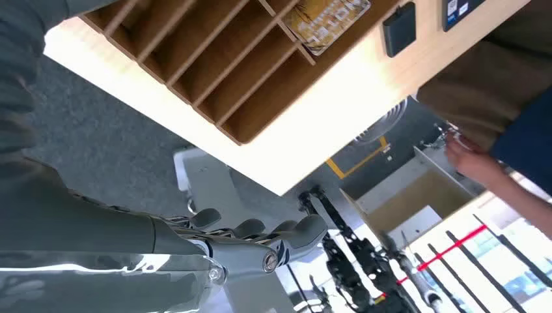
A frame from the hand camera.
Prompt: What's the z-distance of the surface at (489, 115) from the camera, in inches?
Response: Approximately 22.2 inches

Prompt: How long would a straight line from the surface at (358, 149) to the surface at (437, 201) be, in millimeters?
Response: Approximately 866 millimeters

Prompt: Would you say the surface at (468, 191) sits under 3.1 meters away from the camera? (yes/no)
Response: Yes

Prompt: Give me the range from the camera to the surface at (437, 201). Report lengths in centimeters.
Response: Approximately 228.0 centimeters

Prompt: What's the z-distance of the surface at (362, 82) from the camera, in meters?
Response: Approximately 0.467 meters

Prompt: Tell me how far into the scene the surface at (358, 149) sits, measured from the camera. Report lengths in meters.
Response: Approximately 2.038 meters

